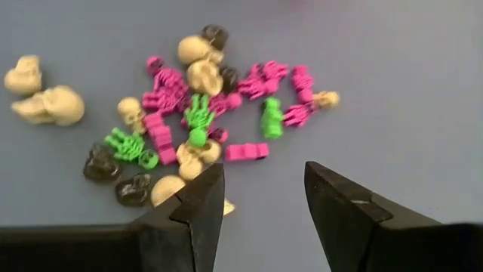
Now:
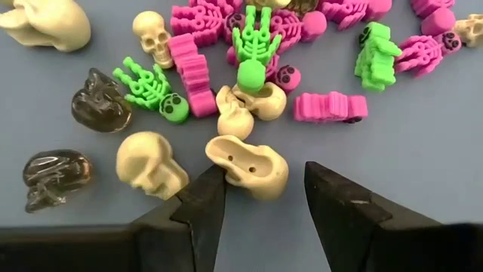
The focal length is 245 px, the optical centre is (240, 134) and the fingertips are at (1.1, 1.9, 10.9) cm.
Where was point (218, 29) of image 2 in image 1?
[174, 107]
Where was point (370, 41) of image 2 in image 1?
[267, 110]
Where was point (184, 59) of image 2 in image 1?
[156, 129]
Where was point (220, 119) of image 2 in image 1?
[181, 167]
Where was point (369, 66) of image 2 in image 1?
[267, 126]
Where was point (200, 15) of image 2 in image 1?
[162, 99]
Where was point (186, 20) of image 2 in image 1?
[154, 103]
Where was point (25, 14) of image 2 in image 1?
[43, 104]
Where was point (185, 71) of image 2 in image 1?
[157, 136]
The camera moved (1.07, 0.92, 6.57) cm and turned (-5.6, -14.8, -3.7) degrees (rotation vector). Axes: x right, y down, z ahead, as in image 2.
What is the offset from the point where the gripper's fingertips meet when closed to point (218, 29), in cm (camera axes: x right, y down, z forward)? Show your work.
In image 1: (174, 107)
Lens distortion: small
With the camera's turn undone = (174, 107) rotated by (5.6, 14.8, 3.7) degrees = (241, 82)
Shift in y = 82 - 29 = 53 px
Pixels from centre = 82 - 134 = -52 px
Depth = (focal length · move down - pixels from centre · move ahead) / shift = (245 · 0.92 - (-52) · 6.57) / 53 = (225.4 - (-341.64)) / 53 = 567.04 / 53 = 10.7 cm
Right of the camera = (x - centre x) · depth / focal length = (218 - 240) · 10.7 / 245 = -1.0 cm
Down from the camera = (y - centre y) · depth / focal length = (29 - 134) · 10.7 / 245 = -4.6 cm
Offset = (right, down, depth) - fingertips = (-1.0, -4.6, 10.7) - (1.1, 1.9, 10.9) = (-2.1, -6.5, -0.2) cm
Would the fingertips close on that exact spot? no
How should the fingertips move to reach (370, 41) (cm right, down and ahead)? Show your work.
In image 1: (267, 110)
Lens distortion: small
With the camera's turn undone = (267, 110) rotated by (5.6, 14.8, 3.7) degrees = (338, 87)
Shift in y = 87 - 41 = 46 px
Pixels from centre = 87 - 134 = -47 px
Depth = (focal length · move down - pixels from centre · move ahead) / shift = (245 · 0.92 - (-47) · 6.57) / 46 = (225.4 - (-308.79)) / 46 = 534.19 / 46 = 11.6 cm
Right of the camera ≈ 6.3 cm
Down from the camera ≈ -4.5 cm
Offset = (right, down, depth) - fingertips = (6.3, -4.5, 11.6) - (1.1, 1.9, 10.9) = (5.2, -6.4, 0.7) cm
Would the fingertips close on that exact spot? no
